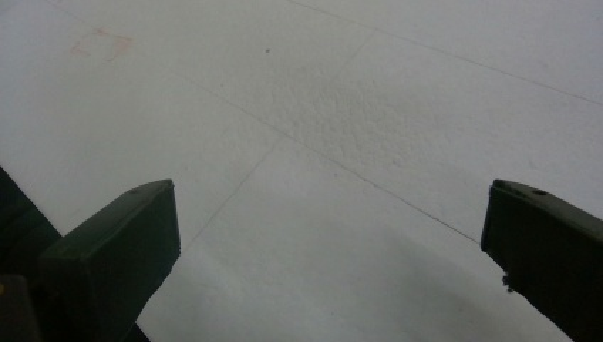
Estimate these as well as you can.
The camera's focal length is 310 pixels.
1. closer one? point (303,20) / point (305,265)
Point (305,265), I think.
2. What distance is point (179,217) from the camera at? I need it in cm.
It's about 15.1cm away.
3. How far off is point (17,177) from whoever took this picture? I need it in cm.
I'd say 18.0cm.
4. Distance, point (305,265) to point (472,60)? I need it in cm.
Somewhere around 14.4cm.
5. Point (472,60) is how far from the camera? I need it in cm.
The camera is 17.0cm from point (472,60).
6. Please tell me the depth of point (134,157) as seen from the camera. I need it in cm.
Depth: 17.3cm.
